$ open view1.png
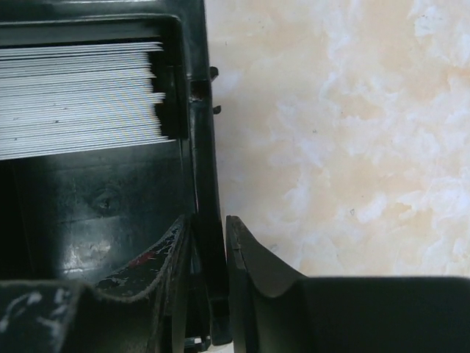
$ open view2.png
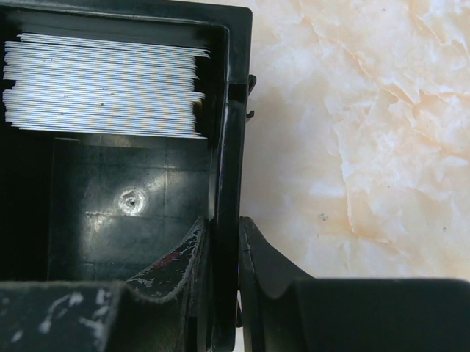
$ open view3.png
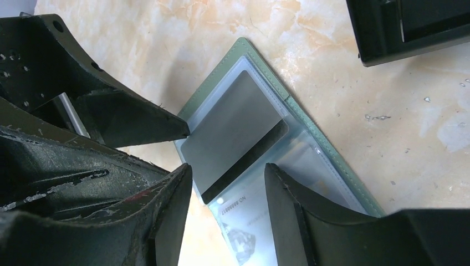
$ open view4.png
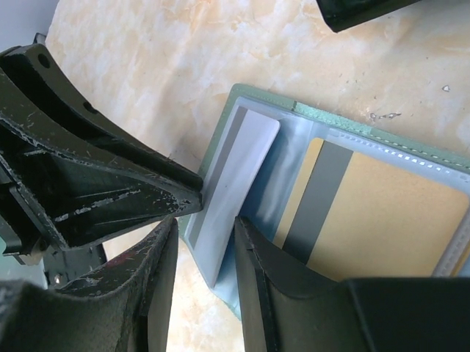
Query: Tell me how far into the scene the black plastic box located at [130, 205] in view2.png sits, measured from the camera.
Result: 17.8 cm
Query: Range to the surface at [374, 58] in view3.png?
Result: 9.8 cm
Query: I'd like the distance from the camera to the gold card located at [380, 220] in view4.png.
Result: 12.0 cm
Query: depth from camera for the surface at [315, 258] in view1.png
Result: 22.6 cm
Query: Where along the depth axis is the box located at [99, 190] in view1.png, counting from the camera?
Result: 17.1 cm
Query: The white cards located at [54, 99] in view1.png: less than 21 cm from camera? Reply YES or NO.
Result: YES
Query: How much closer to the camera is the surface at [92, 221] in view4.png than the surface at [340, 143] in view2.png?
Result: 3.3 cm
